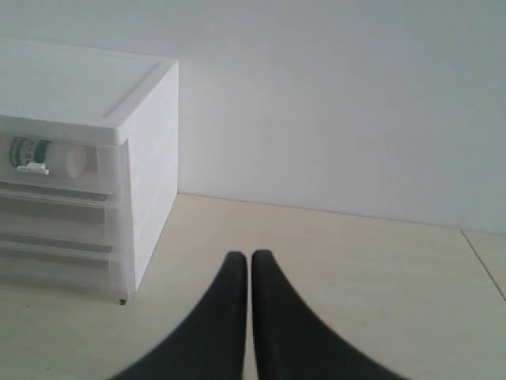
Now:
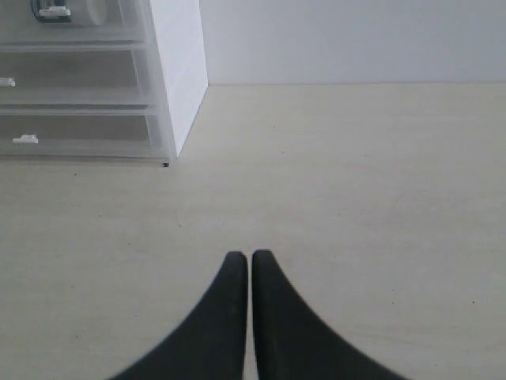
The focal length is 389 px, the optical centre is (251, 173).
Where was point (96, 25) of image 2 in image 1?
[72, 178]
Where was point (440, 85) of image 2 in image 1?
[393, 222]
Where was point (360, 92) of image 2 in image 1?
[320, 220]
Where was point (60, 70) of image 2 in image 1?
[28, 209]
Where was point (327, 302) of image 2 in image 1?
out of view
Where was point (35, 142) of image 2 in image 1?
out of view
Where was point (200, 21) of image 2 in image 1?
[176, 140]
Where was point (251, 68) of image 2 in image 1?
[220, 184]
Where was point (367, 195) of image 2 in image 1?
hidden
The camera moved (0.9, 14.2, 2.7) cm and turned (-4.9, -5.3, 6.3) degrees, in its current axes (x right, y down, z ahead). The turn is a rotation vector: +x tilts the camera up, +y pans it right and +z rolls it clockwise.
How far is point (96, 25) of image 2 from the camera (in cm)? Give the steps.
Match in image 1: (72, 178)
Lens distortion: small
With the camera's turn undone = (72, 178) rotated by (4.9, 5.3, -6.3) degrees = (114, 162)
Shift in y = 162 − 25 = 137 px
Pixels from centre = 162 − 173 = -11 px
Depth = (focal length × move down − pixels from centre × move ahead) ÷ shift = (389 × 14.2 − (-11) × 2.7) ÷ 137 = (5523.8 − (-29.7)) ÷ 137 = 5553.5 ÷ 137 = 40.5 cm
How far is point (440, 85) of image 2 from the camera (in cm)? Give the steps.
Match in image 1: (393, 222)
Lens distortion: small
With the camera's turn undone = (393, 222) rotated by (4.9, 5.3, -6.3) degrees = (437, 171)
Shift in y = 171 − 85 = 86 px
Pixels from centre = 171 − 173 = -2 px
Depth = (focal length × move down − pixels from centre × move ahead) ÷ shift = (389 × 14.2 − (-2) × 2.7) ÷ 86 = (5523.8 − (-5.4)) ÷ 86 = 5529.2 ÷ 86 = 64.3 cm
